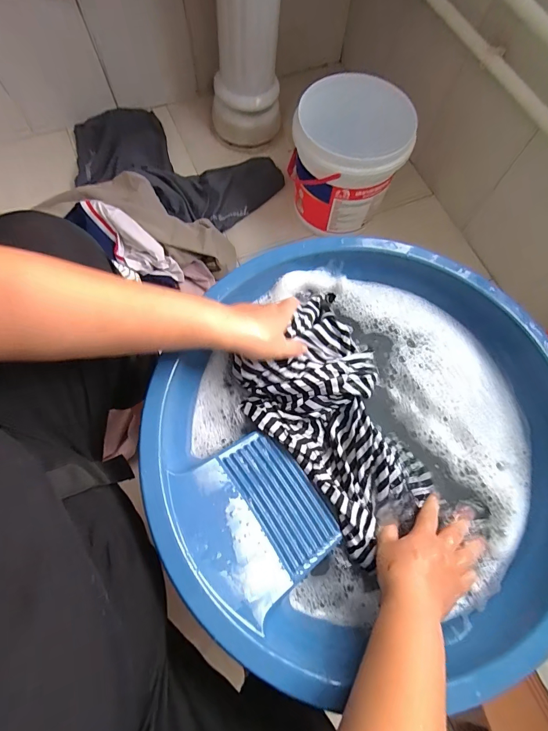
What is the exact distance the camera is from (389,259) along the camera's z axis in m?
0.48

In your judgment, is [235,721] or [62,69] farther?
[62,69]

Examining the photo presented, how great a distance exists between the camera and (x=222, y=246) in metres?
0.87

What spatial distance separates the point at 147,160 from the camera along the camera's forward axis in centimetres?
103.4

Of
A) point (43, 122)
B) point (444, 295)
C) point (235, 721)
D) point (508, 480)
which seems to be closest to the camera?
point (235, 721)

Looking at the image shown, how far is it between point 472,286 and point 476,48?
603 millimetres

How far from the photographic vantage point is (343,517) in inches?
16.20

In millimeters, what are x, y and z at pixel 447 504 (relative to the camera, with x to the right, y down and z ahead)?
(208, 167, 441)

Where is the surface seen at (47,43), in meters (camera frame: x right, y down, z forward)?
(-0.584, -0.827, 0.944)

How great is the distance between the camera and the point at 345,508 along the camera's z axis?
0.41 m

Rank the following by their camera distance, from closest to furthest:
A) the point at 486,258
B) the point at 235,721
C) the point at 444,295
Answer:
the point at 235,721 → the point at 444,295 → the point at 486,258

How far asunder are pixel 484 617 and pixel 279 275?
44.3cm

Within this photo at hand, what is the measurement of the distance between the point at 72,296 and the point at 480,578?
1.636 feet

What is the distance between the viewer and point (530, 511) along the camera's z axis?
427 millimetres

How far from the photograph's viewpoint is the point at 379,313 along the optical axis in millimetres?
497

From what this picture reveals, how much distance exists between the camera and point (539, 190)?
775 millimetres

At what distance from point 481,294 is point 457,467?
21.9 cm

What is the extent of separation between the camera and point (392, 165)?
76.9cm

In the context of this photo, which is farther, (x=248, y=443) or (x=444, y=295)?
(x=444, y=295)

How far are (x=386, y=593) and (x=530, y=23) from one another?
94.9cm

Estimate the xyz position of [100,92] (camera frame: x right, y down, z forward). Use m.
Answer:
(-0.519, -0.814, 1.095)

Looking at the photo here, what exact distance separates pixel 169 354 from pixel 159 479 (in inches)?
5.18

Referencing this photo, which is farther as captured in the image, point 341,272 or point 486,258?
point 486,258
